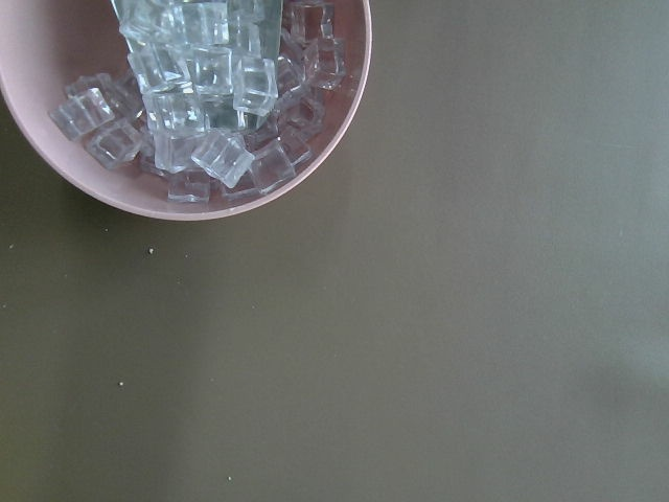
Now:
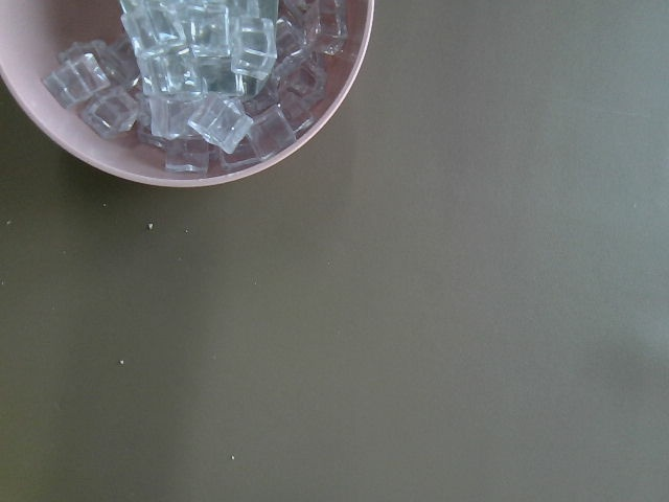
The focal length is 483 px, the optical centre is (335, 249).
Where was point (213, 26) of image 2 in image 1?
[216, 65]
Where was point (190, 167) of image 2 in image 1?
[192, 198]
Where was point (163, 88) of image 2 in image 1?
[167, 122]
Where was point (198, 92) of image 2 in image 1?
[201, 128]
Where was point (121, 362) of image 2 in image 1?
[121, 384]
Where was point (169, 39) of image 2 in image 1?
[174, 77]
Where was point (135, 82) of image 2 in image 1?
[139, 114]
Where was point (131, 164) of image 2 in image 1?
[134, 196]
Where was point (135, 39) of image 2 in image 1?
[140, 76]
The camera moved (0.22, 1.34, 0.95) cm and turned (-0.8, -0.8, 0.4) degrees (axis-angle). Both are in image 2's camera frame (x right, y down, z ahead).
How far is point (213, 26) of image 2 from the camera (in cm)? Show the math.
In image 1: (216, 65)
Lens distortion: small
Corrected for the turn = (216, 65) rotated by (0.8, 0.8, -0.4) degrees = (221, 59)
Parallax in y = 59 - 26 = 33 px
Pixels from centre = 59 - 249 = -190 px
Depth = (focal length · move down - pixels from centre · move ahead) / parallax = (483 · 1.34 - (-190) · 0.95) / 33 = (647.22 - (-180.5)) / 33 = 827.72 / 33 = 25.1 cm
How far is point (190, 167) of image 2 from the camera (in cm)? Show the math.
In image 1: (192, 198)
Lens distortion: small
Corrected for the turn = (192, 198) rotated by (0.8, 0.8, -0.4) degrees = (199, 192)
Parallax in y = 192 - 167 = 25 px
Pixels from centre = 192 - 249 = -57 px
Depth = (focal length · move down - pixels from centre · move ahead) / parallax = (483 · 1.34 - (-57) · 0.95) / 25 = (647.22 - (-54.15)) / 25 = 701.37 / 25 = 28.1 cm
